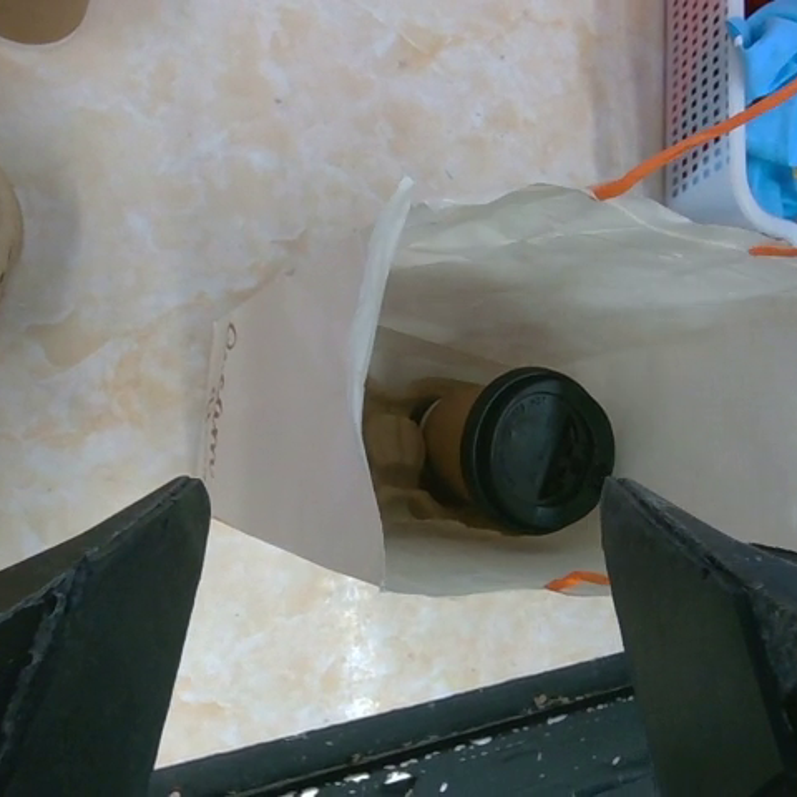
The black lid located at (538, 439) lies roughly 237 mm from the fingertips.
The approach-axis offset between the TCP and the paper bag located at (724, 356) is 150 mm.
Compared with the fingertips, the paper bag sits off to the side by 151 mm to the right.
